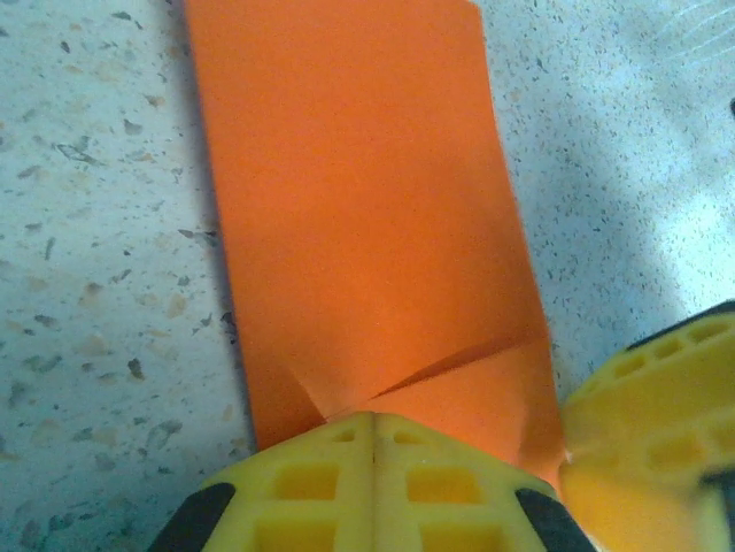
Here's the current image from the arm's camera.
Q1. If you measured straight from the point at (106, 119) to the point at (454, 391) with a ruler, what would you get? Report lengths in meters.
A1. 0.096 meters

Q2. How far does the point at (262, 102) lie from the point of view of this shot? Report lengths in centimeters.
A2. 9.4 centimeters

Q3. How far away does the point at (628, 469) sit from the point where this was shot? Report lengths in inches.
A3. 3.9 inches

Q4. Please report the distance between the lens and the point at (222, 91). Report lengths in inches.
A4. 3.5 inches

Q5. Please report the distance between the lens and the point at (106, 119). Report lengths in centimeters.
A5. 7.8 centimeters

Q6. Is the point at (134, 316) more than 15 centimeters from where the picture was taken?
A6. No

